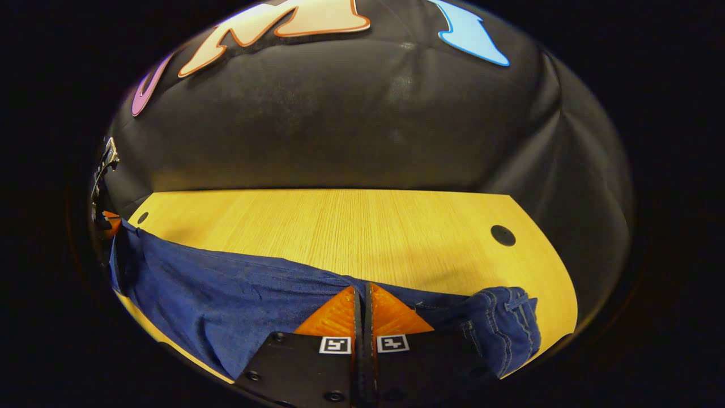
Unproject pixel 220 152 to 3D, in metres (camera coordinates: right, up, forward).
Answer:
(-0.303, 0.136, 0.287)

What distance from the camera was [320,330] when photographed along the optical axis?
77 millimetres

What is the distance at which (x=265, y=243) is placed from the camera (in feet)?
0.766

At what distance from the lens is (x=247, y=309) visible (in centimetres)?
13.7

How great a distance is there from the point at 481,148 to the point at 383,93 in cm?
26.8

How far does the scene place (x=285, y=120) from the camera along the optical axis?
0.271 meters

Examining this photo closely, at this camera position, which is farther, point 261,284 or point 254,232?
point 254,232

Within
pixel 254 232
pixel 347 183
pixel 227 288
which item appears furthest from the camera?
pixel 347 183

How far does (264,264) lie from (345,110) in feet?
0.960

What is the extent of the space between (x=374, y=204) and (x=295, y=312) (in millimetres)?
236

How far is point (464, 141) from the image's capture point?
33.1 centimetres

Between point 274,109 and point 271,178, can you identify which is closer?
point 274,109

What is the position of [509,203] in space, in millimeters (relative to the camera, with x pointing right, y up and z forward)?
(374, 15, 355)

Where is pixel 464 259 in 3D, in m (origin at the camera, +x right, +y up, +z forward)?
(0.145, -0.081, 0.222)

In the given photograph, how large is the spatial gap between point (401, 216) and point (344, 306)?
0.706 feet

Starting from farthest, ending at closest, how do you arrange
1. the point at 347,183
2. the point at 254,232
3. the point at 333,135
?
the point at 347,183
the point at 333,135
the point at 254,232

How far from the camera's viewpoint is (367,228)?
0.274 meters

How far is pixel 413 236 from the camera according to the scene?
0.857ft

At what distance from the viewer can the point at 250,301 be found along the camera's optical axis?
146mm

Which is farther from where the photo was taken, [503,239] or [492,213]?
[492,213]

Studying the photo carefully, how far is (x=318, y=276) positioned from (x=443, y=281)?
0.488 feet

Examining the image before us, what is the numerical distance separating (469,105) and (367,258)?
0.385 meters

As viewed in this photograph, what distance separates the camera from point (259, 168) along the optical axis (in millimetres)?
327
